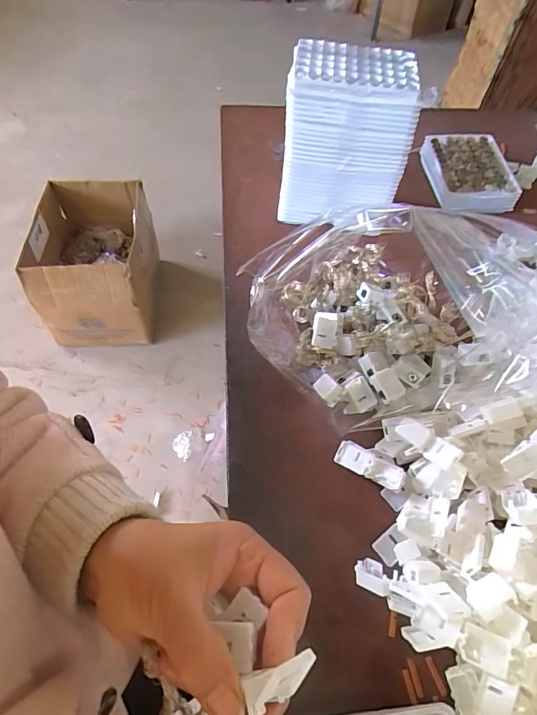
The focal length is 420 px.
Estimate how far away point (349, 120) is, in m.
0.43
